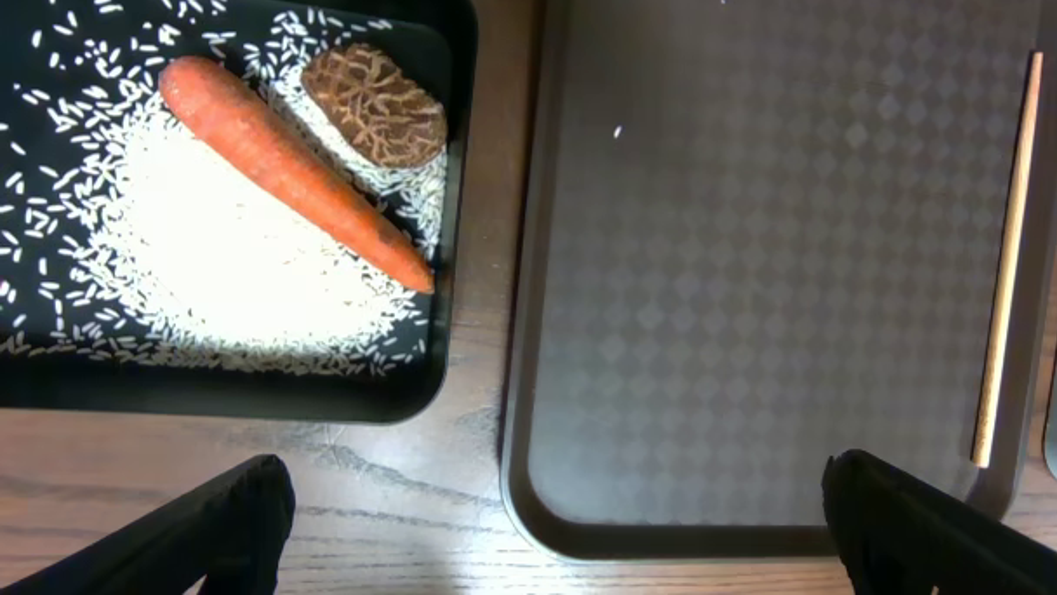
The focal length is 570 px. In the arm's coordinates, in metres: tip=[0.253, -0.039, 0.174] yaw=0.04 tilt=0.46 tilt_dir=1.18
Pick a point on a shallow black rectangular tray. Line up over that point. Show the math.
Shallow black rectangular tray: pixel (261, 395)
Going straight down, the gripper lands at: (482, 336)
Gap right in the image ≈ -0.099 m
Gap up in the image ≈ -0.024 m
Image right, in the arm's axes = (cos(yaw), sin(yaw)) = (cos(0.04), sin(0.04)) = (0.999, 0.040)
Image up, in the arm's axes = (-sin(yaw), cos(yaw)) = (-0.040, 0.999)
Move = gap right · image right + gap up · image up = -0.099 · (0.999, 0.040) + (-0.024) · (-0.040, 0.999) = (-0.098, -0.028) m
Target = tip + move = (0.253, -0.039) + (-0.098, -0.028) = (0.155, -0.067) m
Length of the move = √((-0.098)² + (-0.028)²) = 0.102 m
Already lined up (within 0.02 m)? 0.102 ≥ 0.02, so no
